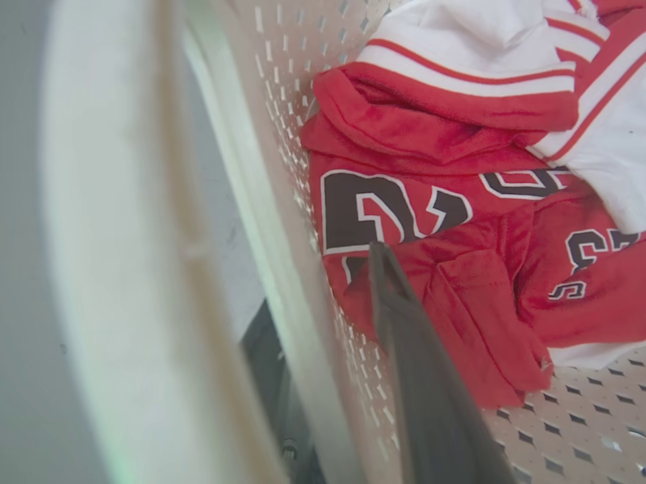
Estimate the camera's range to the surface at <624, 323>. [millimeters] 169 millimeters
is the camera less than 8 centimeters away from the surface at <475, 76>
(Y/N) N
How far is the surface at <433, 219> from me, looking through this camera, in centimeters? 19.8 centimeters
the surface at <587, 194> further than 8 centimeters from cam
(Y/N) Y
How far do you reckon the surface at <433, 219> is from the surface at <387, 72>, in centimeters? 8.9 centimeters
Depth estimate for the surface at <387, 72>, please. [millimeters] 176 millimeters
